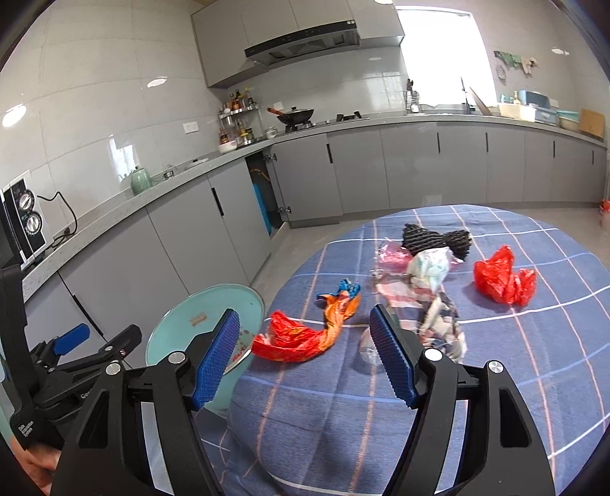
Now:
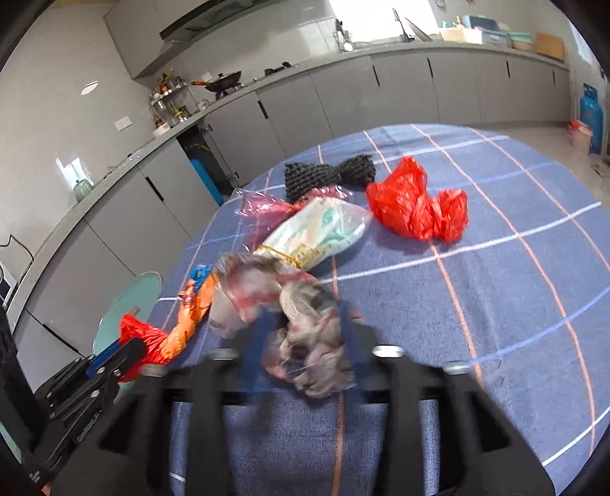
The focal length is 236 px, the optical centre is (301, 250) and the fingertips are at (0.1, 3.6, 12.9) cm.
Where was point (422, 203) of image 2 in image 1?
[512, 279]
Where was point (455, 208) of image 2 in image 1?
[529, 283]
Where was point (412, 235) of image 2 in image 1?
[503, 301]
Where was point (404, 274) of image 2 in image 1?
[496, 324]
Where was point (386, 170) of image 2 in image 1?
[474, 245]
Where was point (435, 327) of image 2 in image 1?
[516, 357]
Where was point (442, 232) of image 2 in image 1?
[519, 299]
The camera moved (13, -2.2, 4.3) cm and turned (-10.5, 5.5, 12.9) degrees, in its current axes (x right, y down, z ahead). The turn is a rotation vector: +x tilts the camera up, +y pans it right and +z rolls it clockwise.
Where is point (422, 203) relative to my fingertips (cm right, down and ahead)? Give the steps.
Match in image 1: (512, 279)
Lens distortion: too large to triangulate
Depth ≈ 17.2 cm
Right of the camera ≈ 9.9 cm
Down from the camera ≈ -3.8 cm
From the fingertips = (right, down, depth) − fingertips = (9.9, -3.8, 17.2) − (0.1, 3.6, 12.9) = (9.8, -7.4, 4.3) cm
If I closed now, would that point be between the fingertips? no
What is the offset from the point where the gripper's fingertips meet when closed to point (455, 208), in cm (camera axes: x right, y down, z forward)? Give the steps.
Match in image 1: (529, 283)
Lens distortion: too large to triangulate
Depth ≈ 15.9 cm
Right of the camera ≈ 12.4 cm
Down from the camera ≈ -3.4 cm
From the fingertips = (right, down, depth) − fingertips = (12.4, -3.4, 15.9) − (0.1, 3.6, 12.9) = (12.3, -7.0, 3.0) cm
If I closed now, would that point be between the fingertips? no
